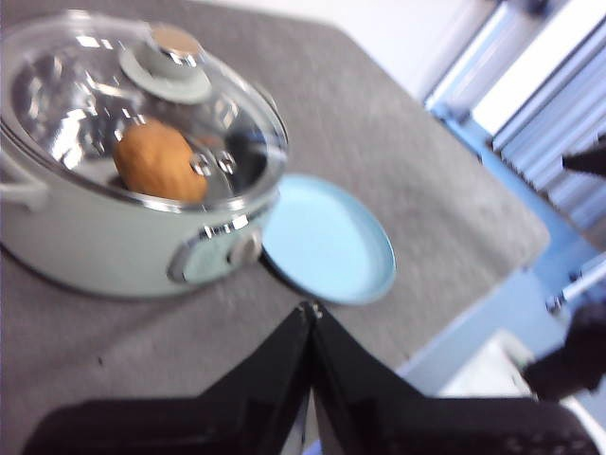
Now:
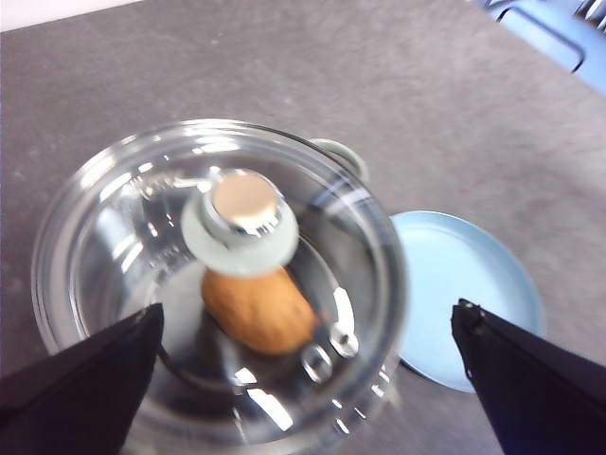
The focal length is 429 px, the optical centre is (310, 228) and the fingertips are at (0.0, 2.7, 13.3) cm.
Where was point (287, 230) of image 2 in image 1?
[201, 84]
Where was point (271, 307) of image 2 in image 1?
[172, 158]
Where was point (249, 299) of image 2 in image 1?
[155, 150]
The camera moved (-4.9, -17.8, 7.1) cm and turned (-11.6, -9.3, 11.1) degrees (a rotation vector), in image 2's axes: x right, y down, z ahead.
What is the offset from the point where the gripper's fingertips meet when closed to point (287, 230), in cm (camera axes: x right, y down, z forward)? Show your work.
Same point in image 1: (201, 84)
Lens distortion: small
Corrected for the turn = (201, 84) rotated by (11.6, 9.3, -11.1) degrees = (231, 6)
Parallax in y = 6 - 230 = -224 px
Pixels from centre = 6 - 228 = -222 px
Depth = (focal length * move down - pixels from centre * move ahead) / parallax = (429 * (-17.8) - (-222) * 7.1) / (-224) = (-7636.2 - (-1576.2)) / (-224) = -6060 / (-224) = 27.1 cm
Right of the camera = (x - centre x) * depth / focal length = (287 - 310) * 27.1 / 429 = -1.5 cm
Down from the camera = (y - centre y) * depth / focal length = (230 - 228) * 27.1 / 429 = 0.1 cm
Offset = (right, down, depth) - fingertips = (-1.5, 0.1, 27.1) - (0.0, 2.7, 13.3) = (-1.5, -2.6, 13.8) cm
Is that point where the fingertips would close? no
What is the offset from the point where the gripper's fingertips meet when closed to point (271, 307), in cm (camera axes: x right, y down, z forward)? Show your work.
Same point in image 1: (172, 158)
Lens distortion: small
Corrected for the turn = (172, 158) rotated by (11.6, 9.3, -11.1) degrees = (221, 92)
Parallax in y = 92 - 307 = -215 px
Pixels from centre = 92 - 228 = -136 px
Depth = (focal length * move down - pixels from centre * move ahead) / parallax = (429 * (-17.8) - (-136) * 7.1) / (-215) = (-7636.2 - (-965.6)) / (-215) = -6670.6 / (-215) = 31.0 cm
Right of the camera = (x - centre x) * depth / focal length = (271 - 310) * 31.0 / 429 = -2.8 cm
Down from the camera = (y - centre y) * depth / focal length = (307 - 228) * 31.0 / 429 = 5.7 cm
Offset = (right, down, depth) - fingertips = (-2.8, 5.7, 31.0) - (0.0, 2.7, 13.3) = (-2.8, 3.0, 17.7) cm
Is that point where the fingertips would close? no
